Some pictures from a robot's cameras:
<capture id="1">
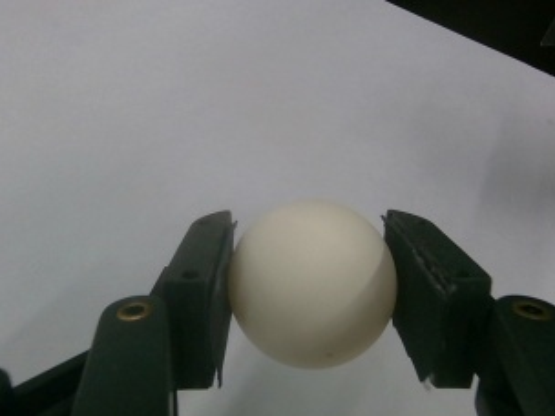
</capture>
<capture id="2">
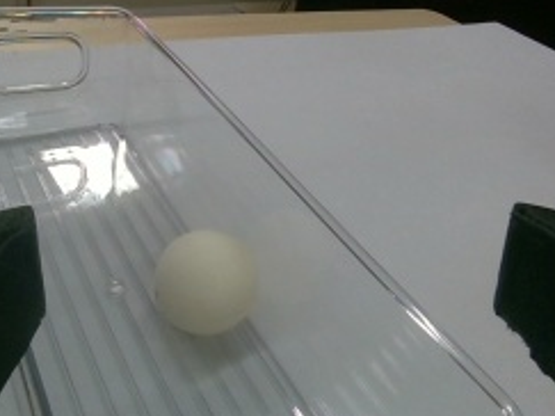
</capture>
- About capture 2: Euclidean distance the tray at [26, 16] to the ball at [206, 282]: 164 millimetres.
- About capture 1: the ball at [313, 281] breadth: 33 millimetres.
